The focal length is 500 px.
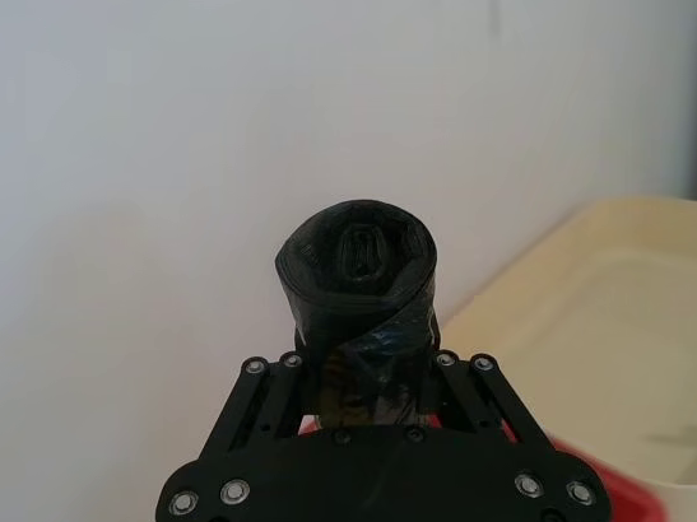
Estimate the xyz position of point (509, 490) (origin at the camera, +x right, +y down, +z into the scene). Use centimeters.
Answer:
(3.3, 4.8, 10.2)

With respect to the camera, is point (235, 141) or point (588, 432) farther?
point (588, 432)

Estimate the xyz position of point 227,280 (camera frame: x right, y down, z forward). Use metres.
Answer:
(-0.081, 0.013, 0.338)

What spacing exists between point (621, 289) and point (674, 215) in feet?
0.333

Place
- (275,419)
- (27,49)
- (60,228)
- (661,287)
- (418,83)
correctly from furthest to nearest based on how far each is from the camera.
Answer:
1. (661,287)
2. (418,83)
3. (60,228)
4. (27,49)
5. (275,419)

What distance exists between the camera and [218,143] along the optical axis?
311mm

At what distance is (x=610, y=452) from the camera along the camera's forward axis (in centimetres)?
42.3

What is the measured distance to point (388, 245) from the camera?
149 millimetres

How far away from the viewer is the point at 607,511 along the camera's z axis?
0.321 ft

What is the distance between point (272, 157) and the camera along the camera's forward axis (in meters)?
0.337

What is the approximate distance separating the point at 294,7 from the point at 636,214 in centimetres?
48.7

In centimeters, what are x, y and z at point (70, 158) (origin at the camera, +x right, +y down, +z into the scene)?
(-14.4, -5.3, 26.1)

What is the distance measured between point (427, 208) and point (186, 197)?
0.729 ft

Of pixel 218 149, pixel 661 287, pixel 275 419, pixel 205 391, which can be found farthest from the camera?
pixel 661 287

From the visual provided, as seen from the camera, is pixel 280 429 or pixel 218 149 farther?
pixel 218 149

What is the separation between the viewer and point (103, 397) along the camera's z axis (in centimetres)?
29.8

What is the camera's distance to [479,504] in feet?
0.326

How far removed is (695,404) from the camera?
443 millimetres

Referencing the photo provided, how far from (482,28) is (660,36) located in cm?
36.2

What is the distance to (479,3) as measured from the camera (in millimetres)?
425

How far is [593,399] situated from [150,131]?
0.447m

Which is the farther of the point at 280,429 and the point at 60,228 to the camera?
the point at 60,228

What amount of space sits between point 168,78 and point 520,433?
0.257 m
